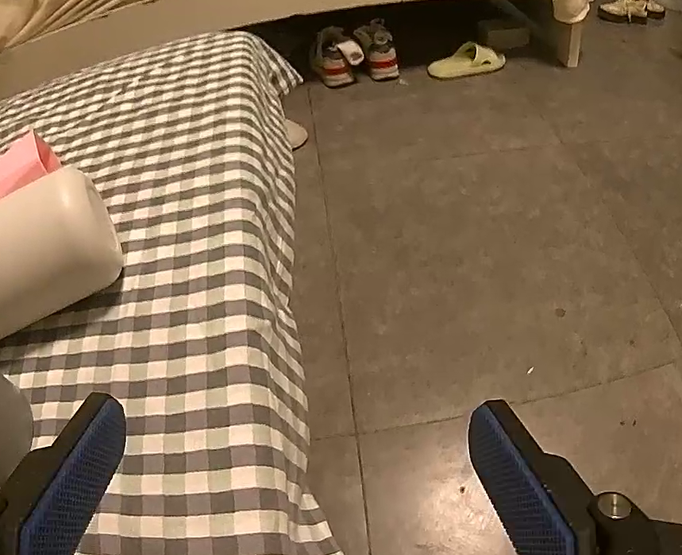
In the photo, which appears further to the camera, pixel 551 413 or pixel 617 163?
pixel 617 163

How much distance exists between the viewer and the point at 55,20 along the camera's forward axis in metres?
0.998

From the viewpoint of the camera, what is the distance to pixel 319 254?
934 millimetres

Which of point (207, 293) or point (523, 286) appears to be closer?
point (207, 293)

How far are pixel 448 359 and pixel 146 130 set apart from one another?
58.3cm

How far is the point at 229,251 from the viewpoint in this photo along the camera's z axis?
10.09 inches

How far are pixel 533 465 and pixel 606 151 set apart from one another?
3.942 feet

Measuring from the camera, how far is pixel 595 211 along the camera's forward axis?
0.936m

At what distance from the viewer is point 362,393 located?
2.453 ft

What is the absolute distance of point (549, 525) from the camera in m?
0.073

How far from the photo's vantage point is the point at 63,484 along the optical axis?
0.075m

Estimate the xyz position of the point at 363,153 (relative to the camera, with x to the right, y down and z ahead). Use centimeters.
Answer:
(5.4, -28.6, 111.5)

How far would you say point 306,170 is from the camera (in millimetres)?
1097

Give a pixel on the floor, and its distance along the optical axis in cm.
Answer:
[578, 250], 87.4 cm

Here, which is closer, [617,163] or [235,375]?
[235,375]

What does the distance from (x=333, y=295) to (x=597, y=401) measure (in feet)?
1.608

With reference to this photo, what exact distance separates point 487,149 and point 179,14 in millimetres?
822

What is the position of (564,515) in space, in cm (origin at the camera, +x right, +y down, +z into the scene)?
(4.0, 4.1, 7.2)
